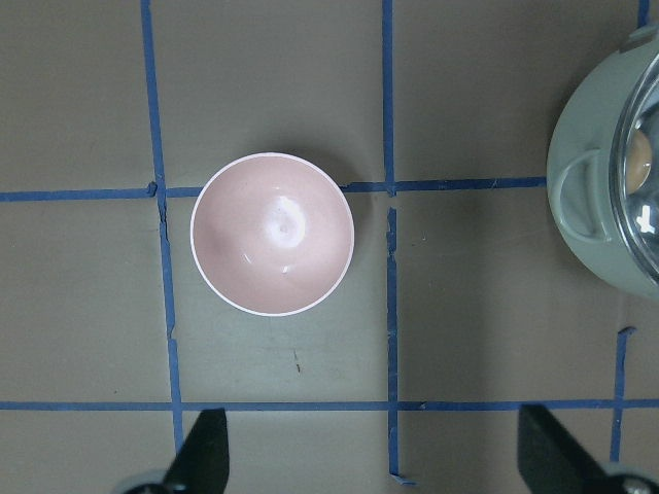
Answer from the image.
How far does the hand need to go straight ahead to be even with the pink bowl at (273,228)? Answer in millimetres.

Approximately 333 millimetres.

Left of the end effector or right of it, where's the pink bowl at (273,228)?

Left.

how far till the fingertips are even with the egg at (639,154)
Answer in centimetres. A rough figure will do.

Approximately 25 centimetres.

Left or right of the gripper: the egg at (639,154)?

Right.

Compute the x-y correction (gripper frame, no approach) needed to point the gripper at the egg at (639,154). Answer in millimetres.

246 millimetres to the right and 110 millimetres up.

